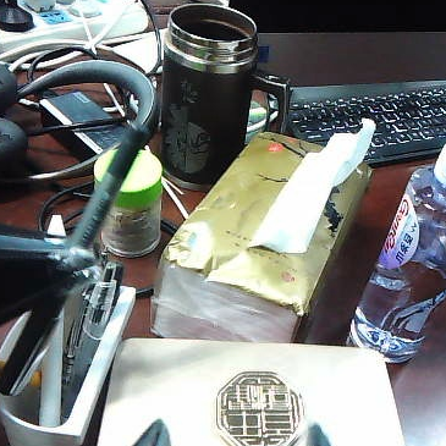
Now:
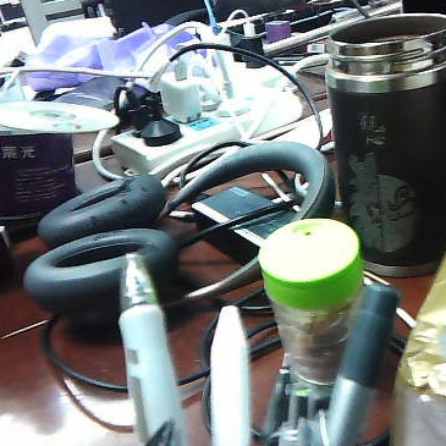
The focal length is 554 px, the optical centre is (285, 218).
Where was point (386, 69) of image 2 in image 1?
[204, 56]
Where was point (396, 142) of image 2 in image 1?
[203, 104]
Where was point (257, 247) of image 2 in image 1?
[91, 151]
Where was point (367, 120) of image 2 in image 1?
[186, 84]
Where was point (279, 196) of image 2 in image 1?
[114, 104]
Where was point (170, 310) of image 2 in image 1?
[16, 186]
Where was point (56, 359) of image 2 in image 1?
out of view
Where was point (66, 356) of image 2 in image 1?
out of view
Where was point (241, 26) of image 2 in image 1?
out of view
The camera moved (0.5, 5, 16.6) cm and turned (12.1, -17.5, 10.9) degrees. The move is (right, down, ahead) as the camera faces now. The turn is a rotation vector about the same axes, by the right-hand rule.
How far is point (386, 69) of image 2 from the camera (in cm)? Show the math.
In image 1: (204, 56)
Lens distortion: small
With the camera's turn undone = (204, 56) rotated by (-12.1, 17.5, -10.9) degrees = (357, 179)
Disparity in y = 179 - 69 = 110 px
Pixels from centre = 179 - 218 = -39 px
Depth = (focal length × move down - pixels from centre × move ahead) / disparity = (554 × 5 - (-39) × 16.6) / 110 = (2770 - (-647.4)) / 110 = 3417.4 / 110 = 31.1 cm
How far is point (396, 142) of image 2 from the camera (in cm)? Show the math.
In image 1: (203, 104)
Lens distortion: small
With the camera's turn undone = (203, 104) rotated by (-12.1, 17.5, -10.9) degrees = (364, 224)
Disparity in y = 224 - 142 = 82 px
Pixels from centre = 224 - 218 = 6 px
Depth = (focal length × move down - pixels from centre × move ahead) / disparity = (554 × 5 - 6 × 16.6) / 82 = (2770 - 99.6) / 82 = 2670.4 / 82 = 32.6 cm
